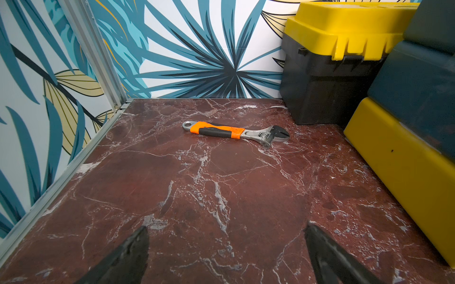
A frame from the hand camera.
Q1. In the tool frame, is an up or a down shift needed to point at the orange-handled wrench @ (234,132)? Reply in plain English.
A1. To aim directly at the orange-handled wrench @ (234,132), the end effector must shift, in its own frame, down.

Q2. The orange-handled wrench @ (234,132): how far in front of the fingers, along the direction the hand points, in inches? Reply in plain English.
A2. The approach depth from the fingertips to the orange-handled wrench @ (234,132) is about 8.2 in.

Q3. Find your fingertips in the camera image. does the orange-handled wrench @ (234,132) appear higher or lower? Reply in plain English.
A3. The orange-handled wrench @ (234,132) is higher in the camera image.

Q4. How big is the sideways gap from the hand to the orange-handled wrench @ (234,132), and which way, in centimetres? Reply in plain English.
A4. The side-to-side move that centers the gripper on the orange-handled wrench @ (234,132) is 1.4 cm right.

